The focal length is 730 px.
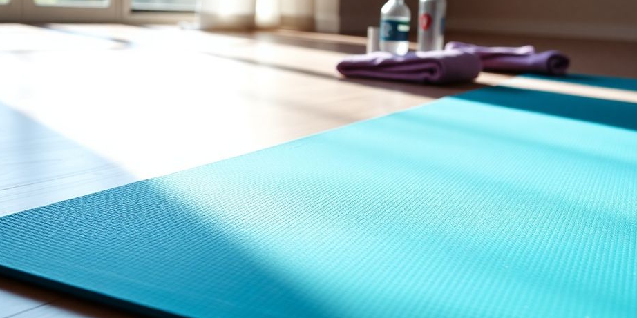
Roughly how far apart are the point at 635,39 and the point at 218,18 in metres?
2.86

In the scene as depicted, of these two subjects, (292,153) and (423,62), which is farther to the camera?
(423,62)

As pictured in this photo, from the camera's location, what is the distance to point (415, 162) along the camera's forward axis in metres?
1.09

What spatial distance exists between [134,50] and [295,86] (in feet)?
3.31

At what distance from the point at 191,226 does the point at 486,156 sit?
58cm

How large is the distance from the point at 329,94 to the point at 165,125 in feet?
1.97

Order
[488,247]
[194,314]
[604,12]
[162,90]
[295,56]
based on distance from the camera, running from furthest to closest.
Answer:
[604,12] > [295,56] > [162,90] > [488,247] > [194,314]

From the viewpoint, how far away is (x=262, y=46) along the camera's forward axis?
326 centimetres

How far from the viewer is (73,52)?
8.10ft

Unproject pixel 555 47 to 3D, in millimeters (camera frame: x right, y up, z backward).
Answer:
(1300, 609, -3985)

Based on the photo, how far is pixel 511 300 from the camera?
600 millimetres

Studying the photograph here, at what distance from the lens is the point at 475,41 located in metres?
4.39

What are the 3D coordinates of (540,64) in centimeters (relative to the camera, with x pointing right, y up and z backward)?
(76, 32, -248)

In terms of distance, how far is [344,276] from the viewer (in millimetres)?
638

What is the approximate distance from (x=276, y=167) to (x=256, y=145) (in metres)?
0.17

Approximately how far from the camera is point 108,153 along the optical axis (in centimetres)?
107

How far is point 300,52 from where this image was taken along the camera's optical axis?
3107 millimetres

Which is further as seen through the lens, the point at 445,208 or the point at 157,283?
the point at 445,208

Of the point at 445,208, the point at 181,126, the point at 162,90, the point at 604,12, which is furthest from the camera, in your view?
the point at 604,12

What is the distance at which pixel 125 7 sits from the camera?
171 inches

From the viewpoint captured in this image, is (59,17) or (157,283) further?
(59,17)

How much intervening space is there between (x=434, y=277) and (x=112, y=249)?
0.30 meters

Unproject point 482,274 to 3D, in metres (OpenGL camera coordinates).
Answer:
(0.15, -0.10, -0.65)
